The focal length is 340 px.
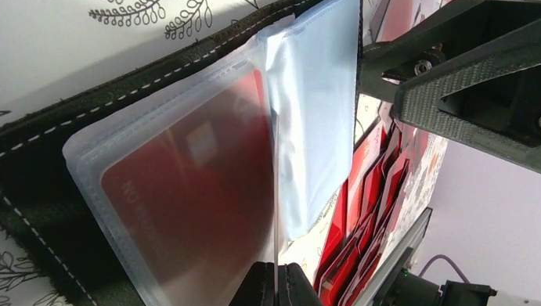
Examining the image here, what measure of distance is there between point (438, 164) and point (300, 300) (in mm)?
660

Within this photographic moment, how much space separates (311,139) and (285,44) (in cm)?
4.5

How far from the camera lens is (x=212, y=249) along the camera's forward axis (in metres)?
0.11

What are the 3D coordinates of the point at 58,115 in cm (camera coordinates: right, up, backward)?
(-4.1, 0.7, -6.6)

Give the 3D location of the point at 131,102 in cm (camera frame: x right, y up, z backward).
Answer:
(-3.1, 1.1, -7.6)

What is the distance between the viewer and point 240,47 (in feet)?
0.32

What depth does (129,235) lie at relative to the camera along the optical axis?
0.262 ft

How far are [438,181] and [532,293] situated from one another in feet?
0.95

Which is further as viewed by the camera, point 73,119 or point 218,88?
point 218,88

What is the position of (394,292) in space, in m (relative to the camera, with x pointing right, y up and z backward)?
(0.189, -0.213, -0.511)

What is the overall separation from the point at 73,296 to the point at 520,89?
17.8 cm

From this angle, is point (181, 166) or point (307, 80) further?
point (307, 80)

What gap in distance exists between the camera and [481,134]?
0.471ft

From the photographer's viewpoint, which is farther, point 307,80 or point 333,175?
point 333,175

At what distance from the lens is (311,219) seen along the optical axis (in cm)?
16.0

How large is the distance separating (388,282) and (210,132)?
48.1 cm

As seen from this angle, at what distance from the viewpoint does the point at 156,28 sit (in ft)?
0.26

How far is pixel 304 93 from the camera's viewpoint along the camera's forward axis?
12.3 cm

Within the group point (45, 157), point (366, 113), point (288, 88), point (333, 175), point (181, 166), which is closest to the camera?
point (45, 157)

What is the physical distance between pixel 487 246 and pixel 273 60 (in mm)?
817

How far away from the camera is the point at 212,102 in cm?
9.0

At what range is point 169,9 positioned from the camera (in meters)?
0.08

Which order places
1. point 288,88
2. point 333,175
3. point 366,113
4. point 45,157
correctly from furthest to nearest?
point 366,113 → point 333,175 → point 288,88 → point 45,157
